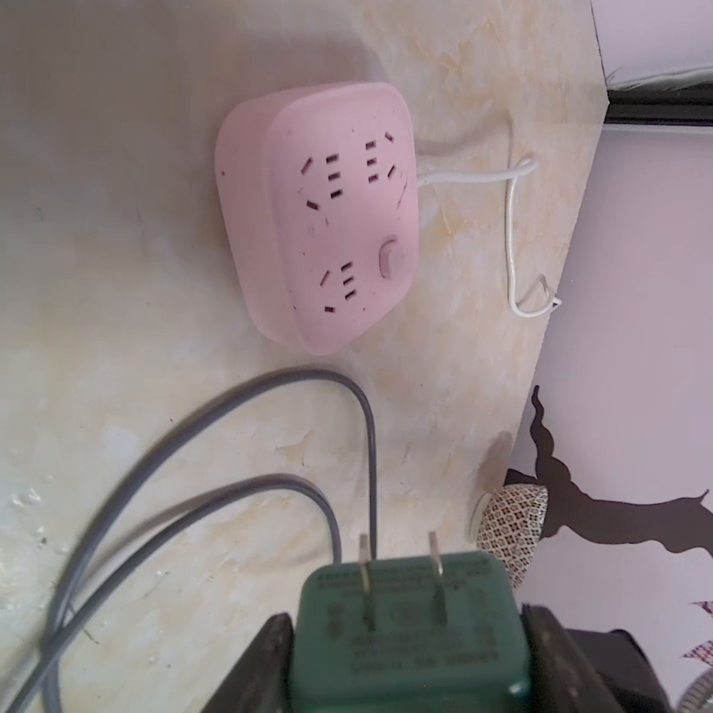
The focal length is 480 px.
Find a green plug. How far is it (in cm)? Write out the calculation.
Position in the image: (412, 648)
Edge pixels: (291, 698), (529, 669)
Size in the image = √((529 − 291)² + (698 − 669)²) = 240 px
True size ≈ 3.8 cm
Distance = focal length × true size / size in the image = 480 × 3.8 / 240 = 7.6 cm
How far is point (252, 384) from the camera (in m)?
0.220
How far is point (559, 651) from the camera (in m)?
0.077
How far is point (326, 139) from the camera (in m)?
0.181
